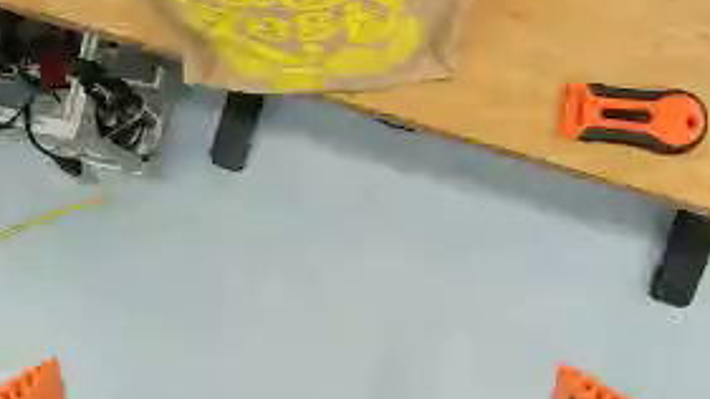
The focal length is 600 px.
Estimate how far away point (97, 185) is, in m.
1.24
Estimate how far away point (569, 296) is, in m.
1.15
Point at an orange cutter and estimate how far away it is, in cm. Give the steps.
Position in the image: (663, 122)
Opposite edges: (563, 104), (706, 127)
Size in pixels = √((706 − 563)² + (127 − 104)²) = 145 px
True size ≈ 10.7 cm
Depth = focal length × true size ÷ size in pixels = 600 × 10.7 ÷ 145 = 44.3 cm
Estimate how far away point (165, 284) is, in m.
1.22
